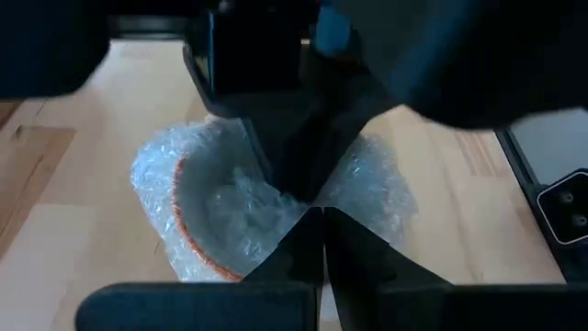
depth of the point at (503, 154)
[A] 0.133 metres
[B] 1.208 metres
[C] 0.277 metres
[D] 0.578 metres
C
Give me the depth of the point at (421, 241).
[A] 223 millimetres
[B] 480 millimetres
A
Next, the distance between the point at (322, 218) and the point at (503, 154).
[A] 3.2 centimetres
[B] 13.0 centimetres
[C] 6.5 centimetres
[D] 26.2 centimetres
D
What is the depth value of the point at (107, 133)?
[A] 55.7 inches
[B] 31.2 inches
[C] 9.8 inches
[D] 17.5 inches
C
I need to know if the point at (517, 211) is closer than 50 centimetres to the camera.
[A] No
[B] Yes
B
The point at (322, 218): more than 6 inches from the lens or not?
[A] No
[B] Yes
A
